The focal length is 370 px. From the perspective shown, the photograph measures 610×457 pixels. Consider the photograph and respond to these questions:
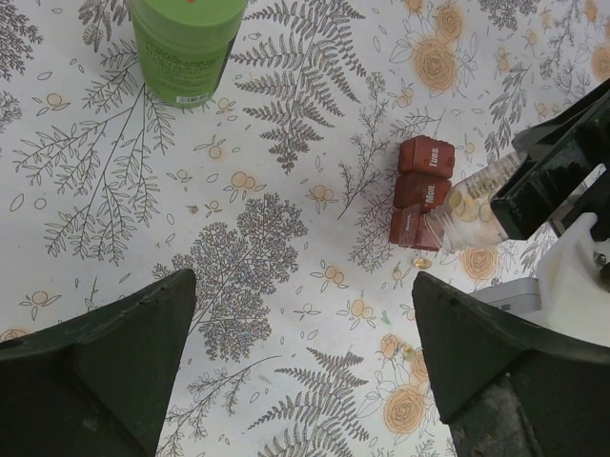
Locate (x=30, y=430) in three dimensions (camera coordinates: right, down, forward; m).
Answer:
(-0.048, 0.035, 0.064)

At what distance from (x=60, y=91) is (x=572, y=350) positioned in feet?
0.886

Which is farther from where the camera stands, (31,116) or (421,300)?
(31,116)

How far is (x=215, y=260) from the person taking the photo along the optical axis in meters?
0.252

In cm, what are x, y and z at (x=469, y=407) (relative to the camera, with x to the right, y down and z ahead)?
(4.3, 4.7, 9.7)

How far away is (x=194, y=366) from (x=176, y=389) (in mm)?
19

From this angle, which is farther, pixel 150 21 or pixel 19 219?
pixel 19 219

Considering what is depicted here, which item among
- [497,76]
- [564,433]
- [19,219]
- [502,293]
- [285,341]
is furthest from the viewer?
[497,76]

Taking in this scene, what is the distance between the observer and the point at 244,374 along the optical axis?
0.851ft

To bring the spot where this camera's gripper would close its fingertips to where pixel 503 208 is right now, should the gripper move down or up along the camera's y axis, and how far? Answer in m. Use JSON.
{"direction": "up", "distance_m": 0.029}

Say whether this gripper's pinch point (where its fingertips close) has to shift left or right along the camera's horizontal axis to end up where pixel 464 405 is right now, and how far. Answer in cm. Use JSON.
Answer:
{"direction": "right", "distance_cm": 4.5}

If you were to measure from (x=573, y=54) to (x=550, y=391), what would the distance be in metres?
0.435

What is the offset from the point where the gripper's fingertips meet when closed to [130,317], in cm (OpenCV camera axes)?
(-4.4, 0.3, -5.4)

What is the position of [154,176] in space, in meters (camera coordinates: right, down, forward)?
(-0.097, -0.036, 0.238)

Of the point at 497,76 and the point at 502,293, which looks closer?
the point at 502,293

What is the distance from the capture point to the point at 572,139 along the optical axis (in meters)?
0.157

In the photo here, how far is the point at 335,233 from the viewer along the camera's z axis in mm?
283

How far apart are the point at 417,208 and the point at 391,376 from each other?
0.456 ft

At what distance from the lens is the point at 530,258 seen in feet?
1.161

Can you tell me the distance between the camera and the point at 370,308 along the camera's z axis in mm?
293

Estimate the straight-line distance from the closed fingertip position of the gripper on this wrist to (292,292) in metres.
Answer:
0.125

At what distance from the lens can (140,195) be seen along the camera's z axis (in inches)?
9.26

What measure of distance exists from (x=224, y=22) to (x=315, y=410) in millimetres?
258

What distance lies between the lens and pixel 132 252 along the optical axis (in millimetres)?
234

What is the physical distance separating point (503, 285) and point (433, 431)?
9.21 inches

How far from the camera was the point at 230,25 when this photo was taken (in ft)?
0.506

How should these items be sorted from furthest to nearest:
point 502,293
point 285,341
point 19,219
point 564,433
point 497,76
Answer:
point 497,76
point 285,341
point 19,219
point 502,293
point 564,433
